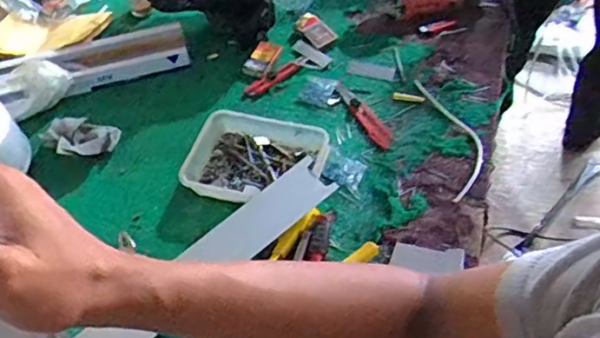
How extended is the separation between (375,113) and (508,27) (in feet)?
1.716

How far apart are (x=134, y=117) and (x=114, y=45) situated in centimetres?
16.1

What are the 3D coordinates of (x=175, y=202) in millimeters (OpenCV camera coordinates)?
(-212, 56, 1042)

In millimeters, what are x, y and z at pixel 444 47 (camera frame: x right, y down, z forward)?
(300, -253, 1265)

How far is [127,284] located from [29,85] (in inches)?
38.78

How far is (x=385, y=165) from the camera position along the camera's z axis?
1.063m

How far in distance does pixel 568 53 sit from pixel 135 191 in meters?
1.839

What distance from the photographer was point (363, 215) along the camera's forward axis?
1.003 m

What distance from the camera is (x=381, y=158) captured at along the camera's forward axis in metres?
1.074

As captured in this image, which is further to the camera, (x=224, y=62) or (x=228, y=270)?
(x=224, y=62)

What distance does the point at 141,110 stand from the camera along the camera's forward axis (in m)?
1.266

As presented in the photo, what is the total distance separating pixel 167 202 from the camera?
1.041 meters

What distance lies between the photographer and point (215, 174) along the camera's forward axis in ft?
3.493

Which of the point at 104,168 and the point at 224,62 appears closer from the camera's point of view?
the point at 104,168

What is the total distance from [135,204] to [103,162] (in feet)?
0.358

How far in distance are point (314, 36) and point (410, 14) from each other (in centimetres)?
21.8

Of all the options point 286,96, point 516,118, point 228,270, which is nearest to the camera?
point 228,270

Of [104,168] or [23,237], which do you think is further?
[104,168]

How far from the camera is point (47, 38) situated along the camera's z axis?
132.4 centimetres

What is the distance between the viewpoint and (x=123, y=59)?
4.166ft

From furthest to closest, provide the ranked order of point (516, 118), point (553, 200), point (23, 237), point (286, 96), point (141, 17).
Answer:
point (516, 118)
point (553, 200)
point (141, 17)
point (286, 96)
point (23, 237)

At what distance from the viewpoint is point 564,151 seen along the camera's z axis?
6.384 feet

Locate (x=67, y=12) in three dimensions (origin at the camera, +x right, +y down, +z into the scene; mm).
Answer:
(-537, -361, 1404)
